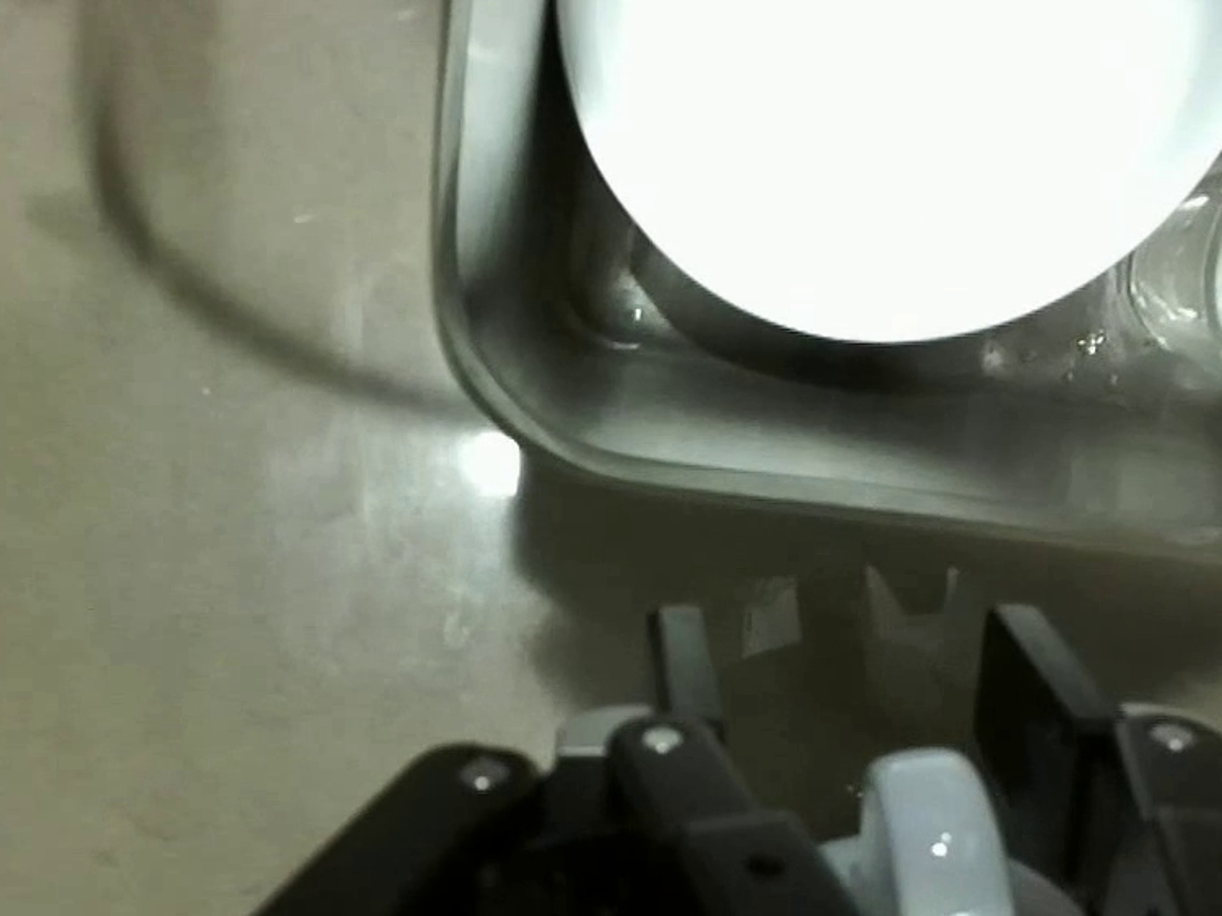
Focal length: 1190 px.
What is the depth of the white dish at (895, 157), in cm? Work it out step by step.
Physical size ~ 13.9 cm
Opposite edges: (597, 165), (1209, 165)
Size in pixels = 1209 - 597 = 612 px
Depth = focal length * physical size / size in pixels = 1190 * 13.9 / 612 = 27.0 cm
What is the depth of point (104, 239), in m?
0.181
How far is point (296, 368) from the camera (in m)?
0.186
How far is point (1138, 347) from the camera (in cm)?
35.1
